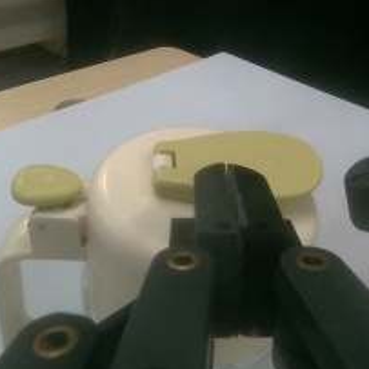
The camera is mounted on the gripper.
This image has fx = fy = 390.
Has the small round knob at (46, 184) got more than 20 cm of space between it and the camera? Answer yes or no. no
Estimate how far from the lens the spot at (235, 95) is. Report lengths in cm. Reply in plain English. The spot at (235, 95) sits about 45.4 cm away.
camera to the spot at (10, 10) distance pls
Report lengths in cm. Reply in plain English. 138.1 cm from the camera.
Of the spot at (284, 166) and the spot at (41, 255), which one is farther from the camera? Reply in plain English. The spot at (41, 255) is deeper.
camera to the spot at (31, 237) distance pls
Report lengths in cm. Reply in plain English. It's 12.6 cm away.
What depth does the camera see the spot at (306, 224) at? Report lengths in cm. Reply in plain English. Its depth is about 10.2 cm.
